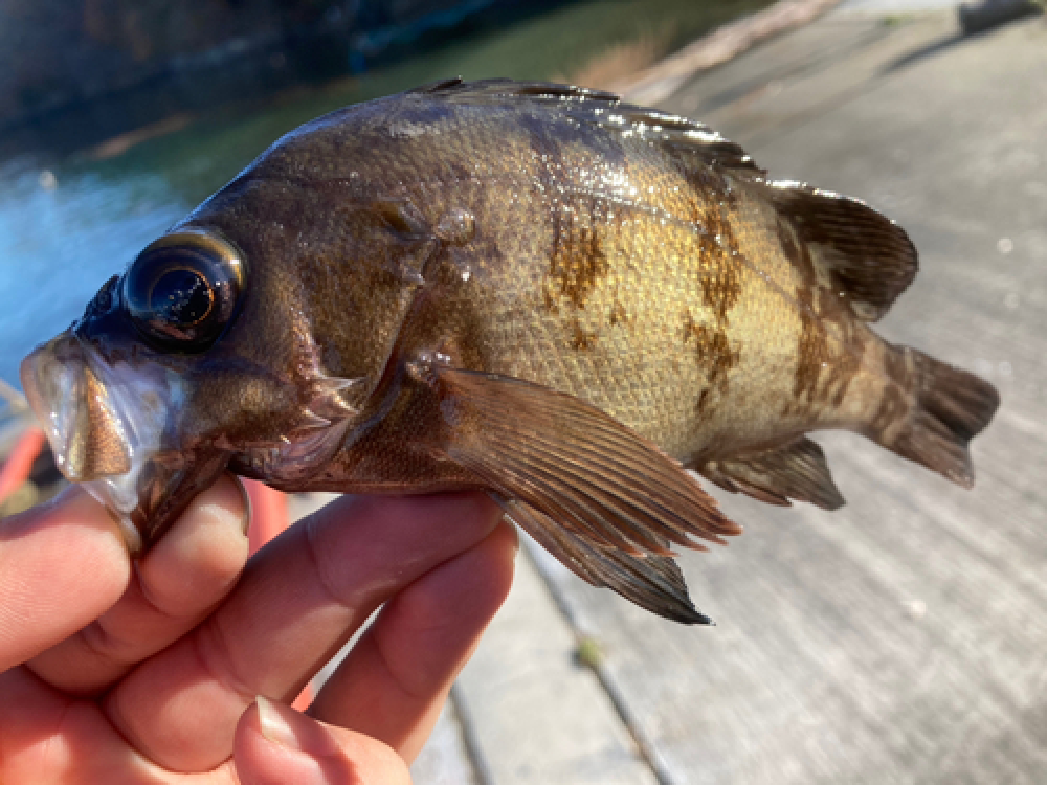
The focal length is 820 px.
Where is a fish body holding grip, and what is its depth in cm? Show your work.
Pixel: (509, 331)
Opposite edges: (40, 348), (995, 398)
Size in pixels = sqrt((995 - 40)**2 + (398 - 348)**2) = 956 px
Actual size ~ 16.0 cm
Distance = focal length * actual size / size in pixels = 820 * 16.0 / 956 = 13.7 cm
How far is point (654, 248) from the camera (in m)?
0.145
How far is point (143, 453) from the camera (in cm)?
13.0
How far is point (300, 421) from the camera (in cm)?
13.3
